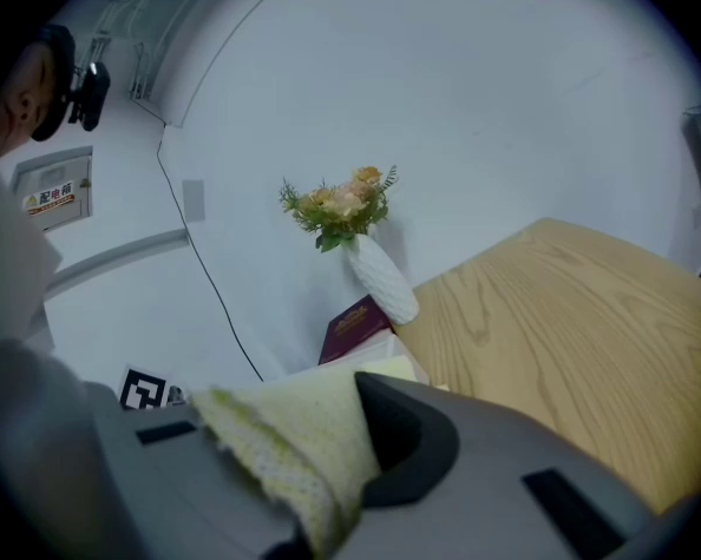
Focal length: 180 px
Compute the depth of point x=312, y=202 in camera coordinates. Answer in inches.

11.6 inches

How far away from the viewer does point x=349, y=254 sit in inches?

12.3 inches

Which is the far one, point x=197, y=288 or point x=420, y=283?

point x=197, y=288

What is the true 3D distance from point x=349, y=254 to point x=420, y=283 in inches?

9.1 inches

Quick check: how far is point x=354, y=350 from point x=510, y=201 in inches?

18.1 inches

